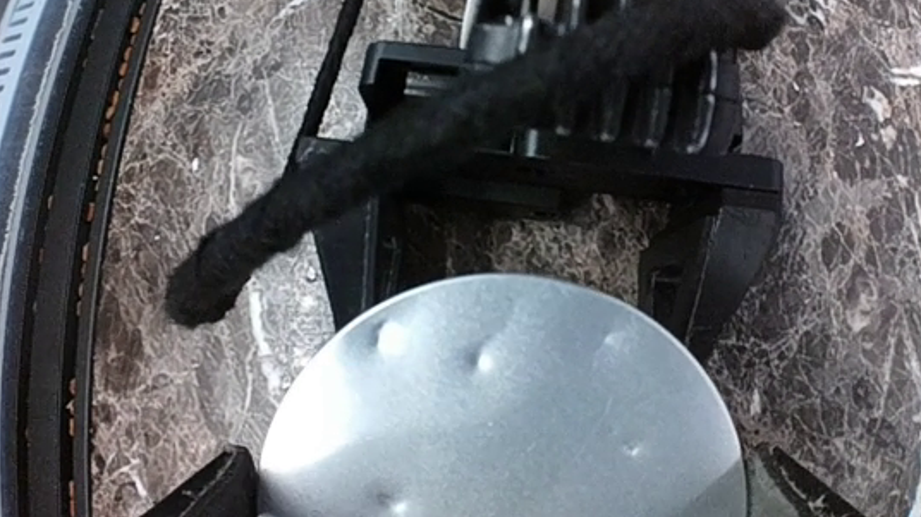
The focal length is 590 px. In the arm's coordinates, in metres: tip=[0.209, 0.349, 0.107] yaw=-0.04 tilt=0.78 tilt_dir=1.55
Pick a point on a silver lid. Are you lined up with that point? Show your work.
Silver lid: at (500, 437)
Where the gripper would land if lowered vertically: (499, 487)
Offset right in the picture ≈ 0.000 m
Offset up in the picture ≈ 0.009 m
Picture right, in the arm's axes = (cos(yaw), sin(yaw)) = (cos(-0.04), sin(-0.04)) = (0.999, -0.040)
Picture up, in the arm's axes = (-sin(yaw), cos(yaw)) = (0.040, 0.999)
Move = offset right × picture right + offset up × picture up = 0.000 × (0.999, -0.040) + 0.009 × (0.040, 0.999) = (0.000, 0.009) m
New position = tip + move = (0.209, 0.349) + (0.000, 0.009) = (0.209, 0.358) m
Length of the move = √(0.000² + 0.009²) = 0.009 m
Lined up (within 0.02 m)? 0.009 < 0.02, so yes
